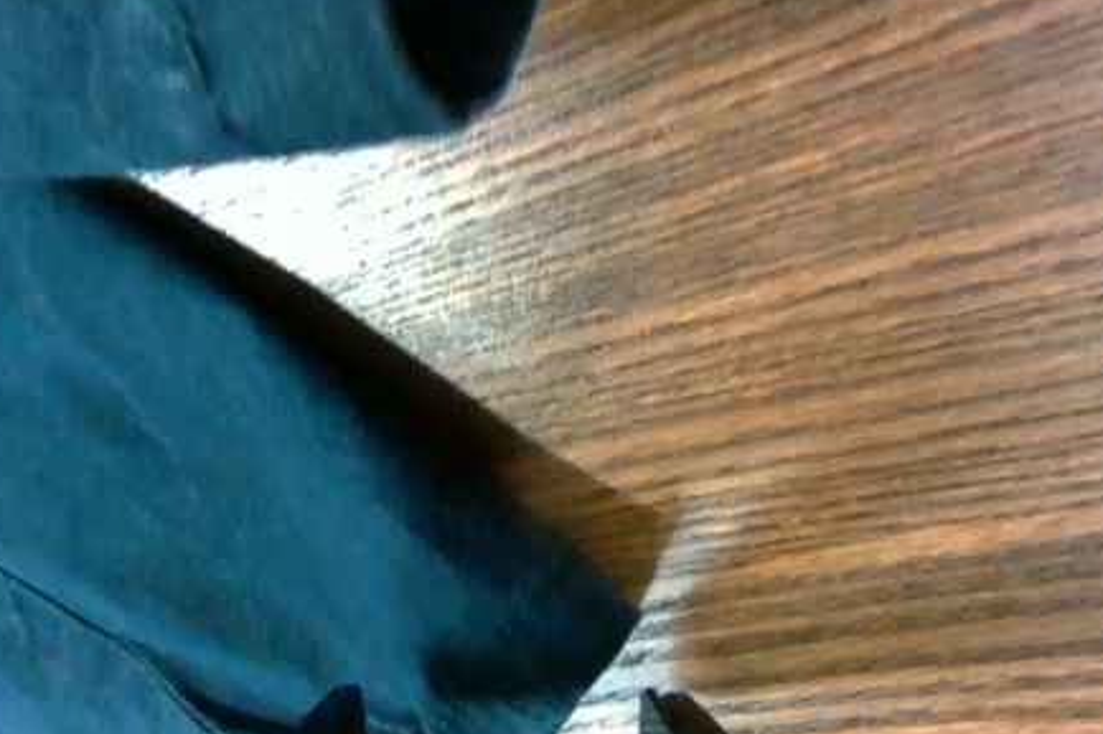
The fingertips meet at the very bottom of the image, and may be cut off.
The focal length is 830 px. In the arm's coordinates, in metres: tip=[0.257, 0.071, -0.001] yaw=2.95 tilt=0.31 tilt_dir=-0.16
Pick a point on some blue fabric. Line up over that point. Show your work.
Blue fabric: at (87, 537)
Spot straight below the gripper: (538, 688)
Gap right in the picture ≈ -0.065 m
Gap up in the picture ≈ 0.010 m
Picture right, in the arm's axes = (cos(yaw), sin(yaw)) = (cos(2.95), sin(2.95)) = (-0.982, 0.190)
Picture up, in the arm's axes = (-sin(yaw), cos(yaw)) = (-0.190, -0.982)
Move = gap right × picture right + gap up × picture up = -0.065 × (-0.982, 0.190) + 0.010 × (-0.190, -0.982) = (0.062, -0.022) m
New position = tip + move = (0.257, 0.071) + (0.062, -0.022) = (0.319, 0.049) m
Length of the move = √(0.062² + (-0.022)²) = 0.066 m
Lined up before moving (within 0.02 m)? 0.066 ≥ 0.02, so no
